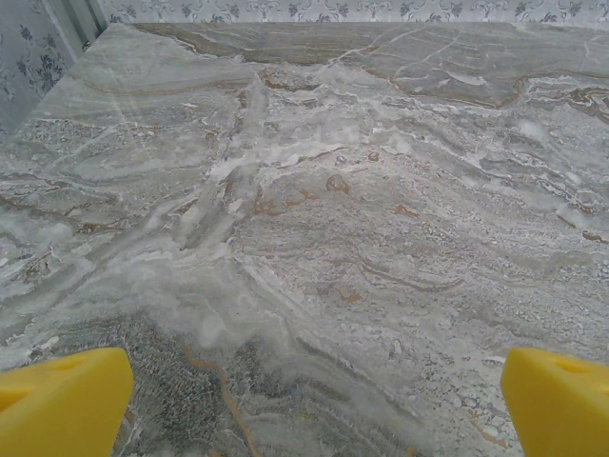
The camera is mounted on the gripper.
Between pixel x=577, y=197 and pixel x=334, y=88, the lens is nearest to pixel x=577, y=197.
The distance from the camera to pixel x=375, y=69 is 30.2 centimetres.
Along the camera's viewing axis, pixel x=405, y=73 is 29.6 centimetres out.
